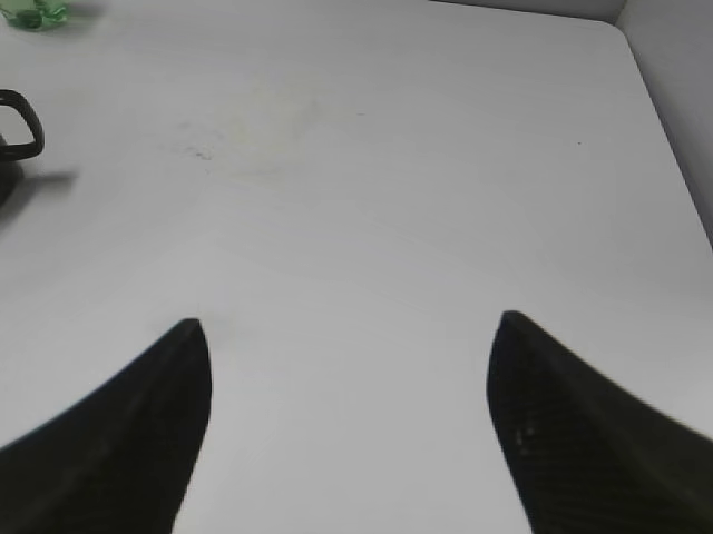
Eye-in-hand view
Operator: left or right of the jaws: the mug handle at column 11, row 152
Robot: left
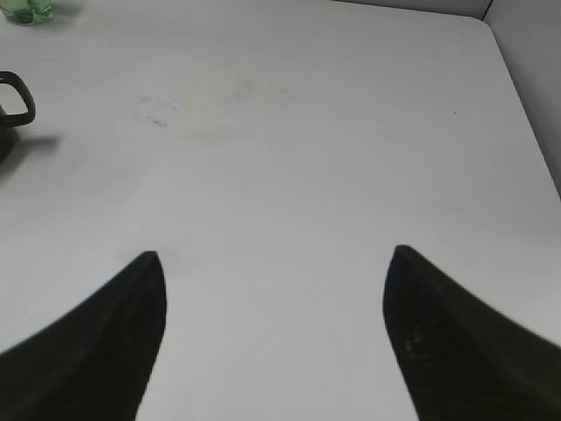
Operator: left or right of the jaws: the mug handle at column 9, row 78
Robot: left
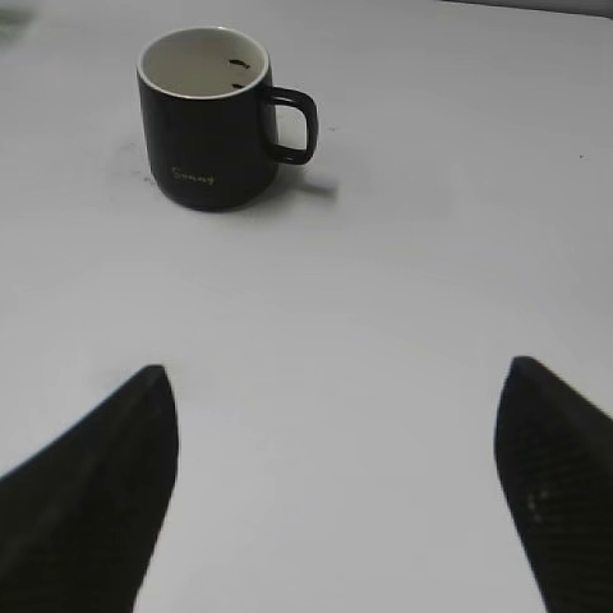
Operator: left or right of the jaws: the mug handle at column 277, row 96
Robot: left
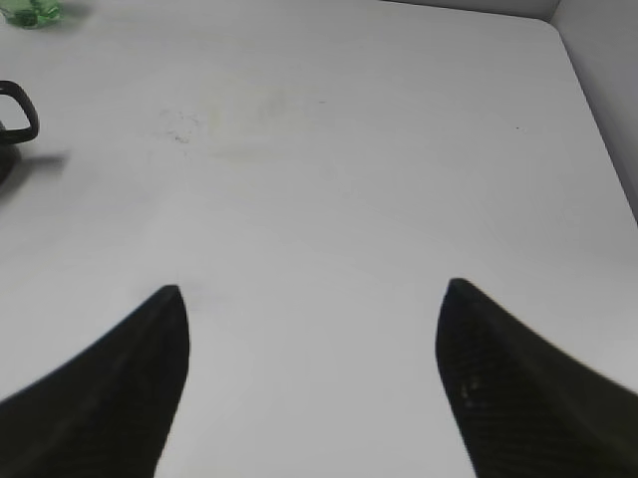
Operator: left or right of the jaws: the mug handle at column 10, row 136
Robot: left
